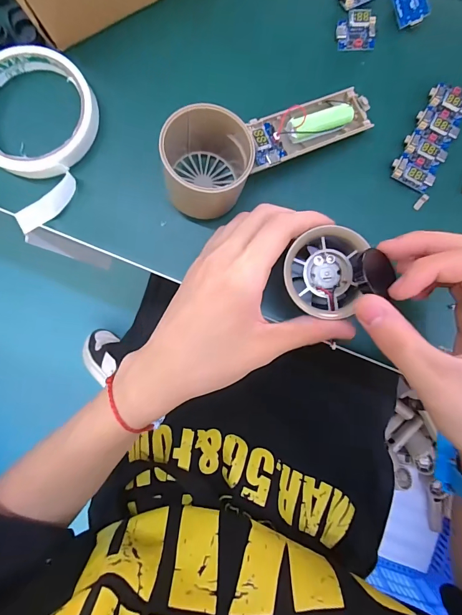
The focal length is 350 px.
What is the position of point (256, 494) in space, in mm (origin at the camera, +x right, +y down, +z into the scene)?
(24, 167, 323)

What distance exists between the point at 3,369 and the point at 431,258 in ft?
3.979

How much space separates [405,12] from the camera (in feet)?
0.819

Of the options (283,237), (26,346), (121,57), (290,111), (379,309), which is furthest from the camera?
(26,346)

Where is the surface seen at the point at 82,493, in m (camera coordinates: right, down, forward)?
(-0.118, 0.147, 0.293)

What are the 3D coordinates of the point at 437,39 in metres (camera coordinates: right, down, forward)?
(0.164, -0.212, 0.254)

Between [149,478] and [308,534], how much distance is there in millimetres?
157

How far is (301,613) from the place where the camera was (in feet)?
0.715

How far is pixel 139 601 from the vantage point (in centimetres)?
21.8

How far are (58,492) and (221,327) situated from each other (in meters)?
0.191

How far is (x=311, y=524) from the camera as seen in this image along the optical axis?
1.092 ft

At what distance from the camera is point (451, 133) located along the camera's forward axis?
0.830 ft

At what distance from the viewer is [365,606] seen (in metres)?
0.216

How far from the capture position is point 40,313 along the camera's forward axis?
111.0 centimetres

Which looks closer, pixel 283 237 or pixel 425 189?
pixel 283 237

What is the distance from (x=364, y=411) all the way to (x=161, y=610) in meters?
0.259

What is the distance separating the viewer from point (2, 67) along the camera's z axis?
255 millimetres

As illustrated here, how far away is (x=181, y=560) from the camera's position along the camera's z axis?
0.256 metres

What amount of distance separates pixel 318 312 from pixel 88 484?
23.1 centimetres

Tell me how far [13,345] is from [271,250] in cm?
113.2

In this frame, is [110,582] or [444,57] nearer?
[110,582]

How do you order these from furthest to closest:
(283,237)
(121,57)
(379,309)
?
(121,57), (283,237), (379,309)

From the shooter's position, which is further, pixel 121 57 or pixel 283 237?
pixel 121 57
